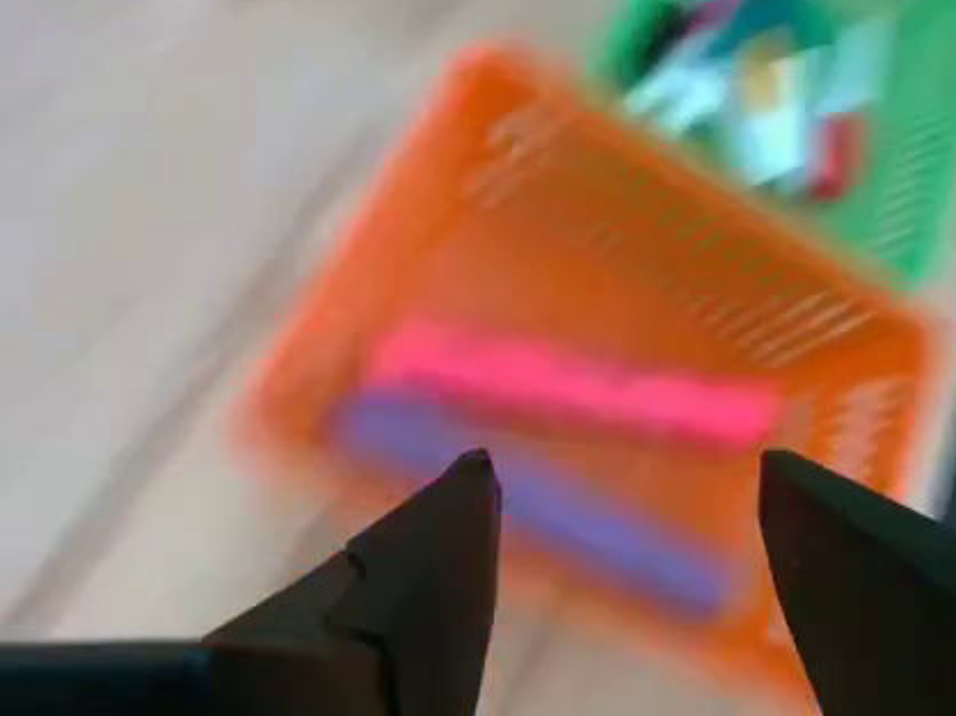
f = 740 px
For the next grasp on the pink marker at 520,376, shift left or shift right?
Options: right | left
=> left
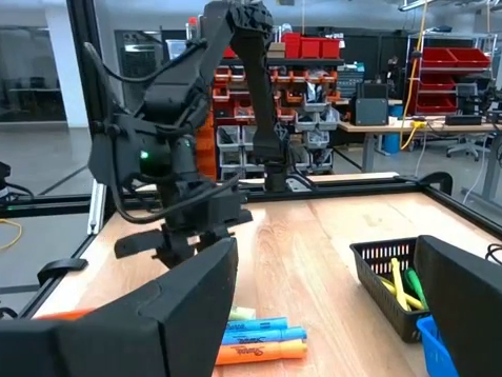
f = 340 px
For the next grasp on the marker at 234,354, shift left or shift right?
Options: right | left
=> left
